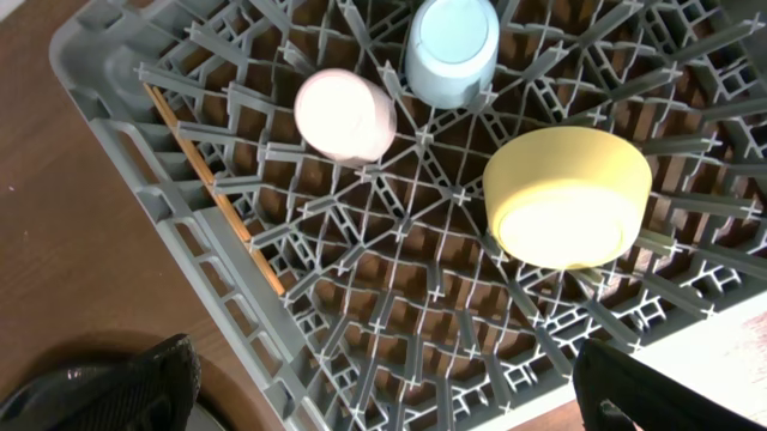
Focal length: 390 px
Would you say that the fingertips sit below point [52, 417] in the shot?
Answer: No.
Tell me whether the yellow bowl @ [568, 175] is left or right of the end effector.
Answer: Right.
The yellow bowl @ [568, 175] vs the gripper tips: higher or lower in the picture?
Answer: Higher.
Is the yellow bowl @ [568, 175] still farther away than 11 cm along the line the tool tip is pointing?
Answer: Yes.
